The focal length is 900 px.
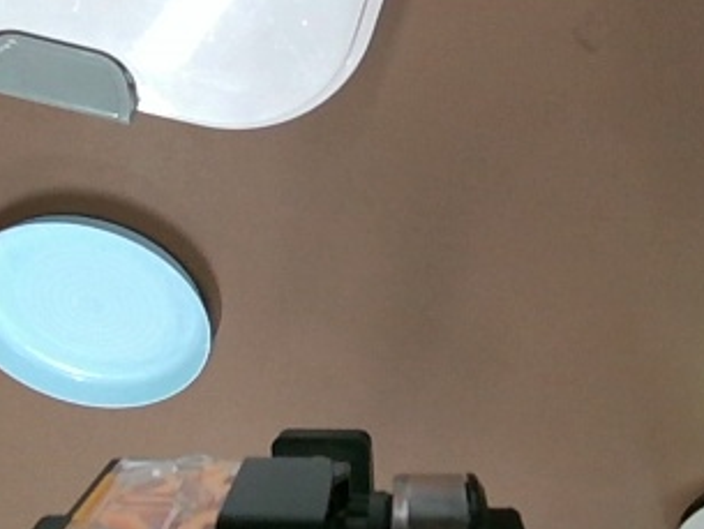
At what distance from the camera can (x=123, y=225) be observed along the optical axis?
0.616 metres

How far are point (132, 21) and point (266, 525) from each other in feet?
0.843

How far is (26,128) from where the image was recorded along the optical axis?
0.567 meters

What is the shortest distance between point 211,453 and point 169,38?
0.499 m

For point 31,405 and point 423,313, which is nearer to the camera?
point 423,313

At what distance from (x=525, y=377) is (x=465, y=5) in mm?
311

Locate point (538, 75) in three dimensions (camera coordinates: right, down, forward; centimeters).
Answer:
(11.0, -11.2, 52.2)

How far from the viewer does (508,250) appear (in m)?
0.611

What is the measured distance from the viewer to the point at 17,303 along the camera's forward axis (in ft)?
2.174

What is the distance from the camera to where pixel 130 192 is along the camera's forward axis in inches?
23.49

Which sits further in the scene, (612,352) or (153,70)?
(612,352)

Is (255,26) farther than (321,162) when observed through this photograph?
No

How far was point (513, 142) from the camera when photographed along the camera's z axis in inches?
21.81

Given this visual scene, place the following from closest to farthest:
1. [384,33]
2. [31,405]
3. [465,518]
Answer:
[465,518], [384,33], [31,405]

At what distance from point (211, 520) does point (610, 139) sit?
45.8cm

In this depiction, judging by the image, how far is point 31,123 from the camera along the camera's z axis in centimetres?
56.4

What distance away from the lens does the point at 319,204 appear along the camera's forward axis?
1.948 feet

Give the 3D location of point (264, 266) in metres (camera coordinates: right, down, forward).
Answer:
(-0.062, 0.001, 0.633)

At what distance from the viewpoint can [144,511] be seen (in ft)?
0.490

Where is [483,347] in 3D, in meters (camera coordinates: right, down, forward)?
(0.098, 0.061, 0.675)

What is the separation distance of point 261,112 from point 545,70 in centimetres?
21.9

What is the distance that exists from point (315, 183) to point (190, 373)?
0.644ft

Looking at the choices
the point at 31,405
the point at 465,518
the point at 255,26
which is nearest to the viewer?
the point at 465,518
